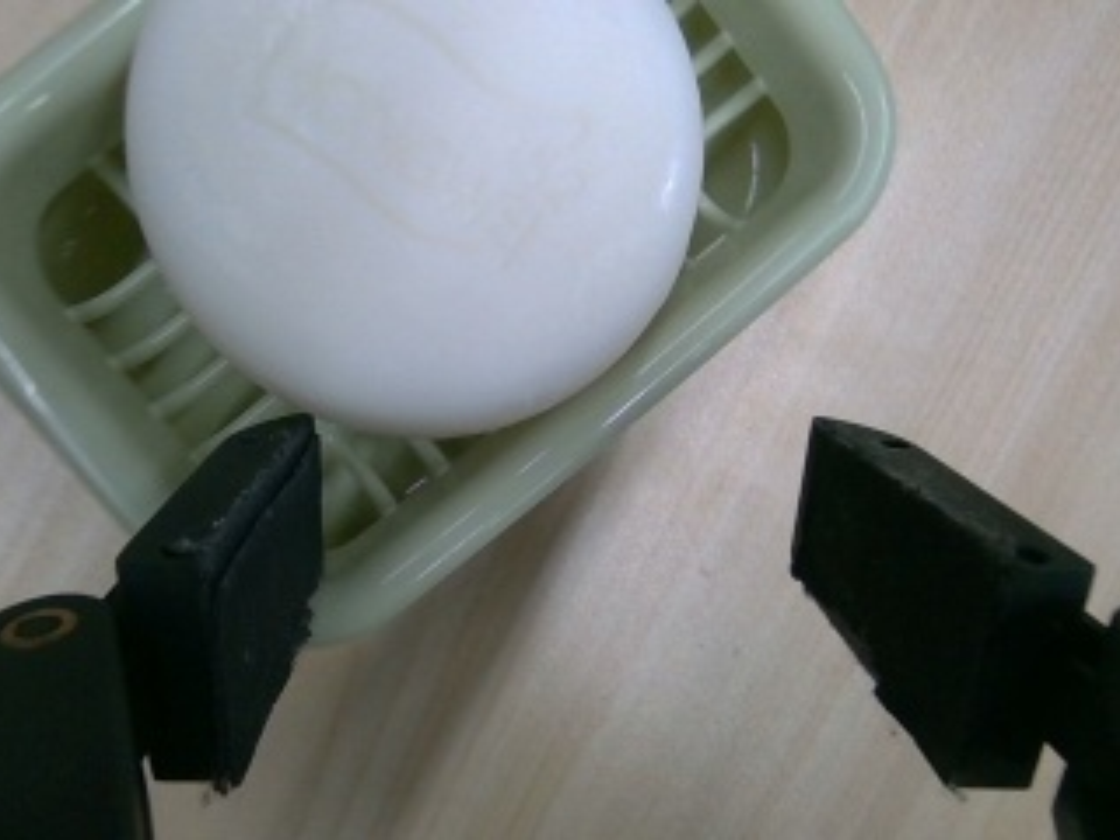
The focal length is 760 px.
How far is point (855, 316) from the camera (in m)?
0.141
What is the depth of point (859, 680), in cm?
14.5
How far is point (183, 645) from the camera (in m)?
0.066
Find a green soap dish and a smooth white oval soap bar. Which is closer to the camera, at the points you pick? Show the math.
Green soap dish: pixel (36, 271), depth ≈ 10.9 cm
Smooth white oval soap bar: pixel (414, 162), depth ≈ 8.4 cm
Compare the depths: 8.4 < 10.9
Answer: smooth white oval soap bar
